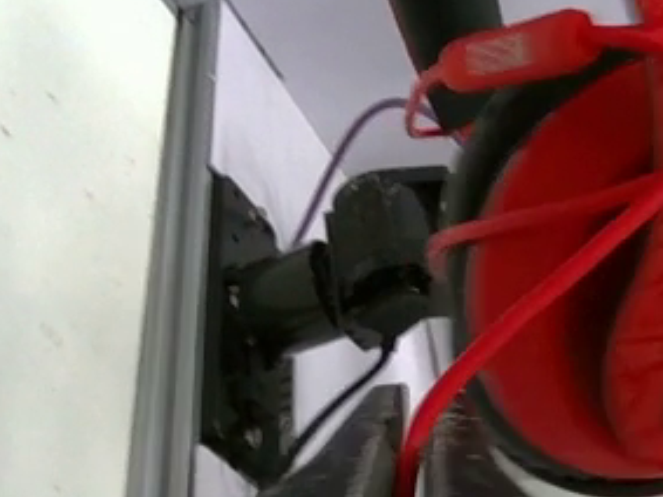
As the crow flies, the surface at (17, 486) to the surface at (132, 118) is 25.5 centimeters.
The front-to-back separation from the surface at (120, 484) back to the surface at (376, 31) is 35.5 centimeters.
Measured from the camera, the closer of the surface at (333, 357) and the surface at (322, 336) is the surface at (322, 336).
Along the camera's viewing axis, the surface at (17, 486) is 36.1 centimeters out.
